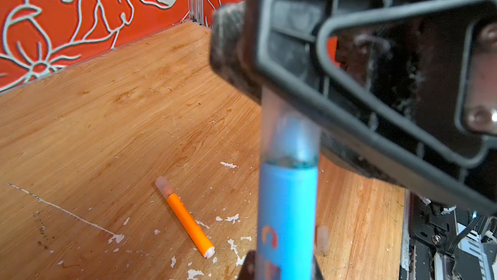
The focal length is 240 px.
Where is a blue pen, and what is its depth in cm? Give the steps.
Pixel: (278, 145)
Edges: (258, 215), (314, 217)
Span in the image = sqrt((314 - 258)**2 + (217 - 215)**2) = 56 px
Physical span ~ 1.4 cm
Distance = focal length * physical span / span in the image = 240 * 1.4 / 56 = 6.0 cm
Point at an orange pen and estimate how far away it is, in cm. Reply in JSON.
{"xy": [205, 247], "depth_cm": 30.0}
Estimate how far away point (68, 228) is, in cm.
29.9
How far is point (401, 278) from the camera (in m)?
0.331
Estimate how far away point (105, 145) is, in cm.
39.1
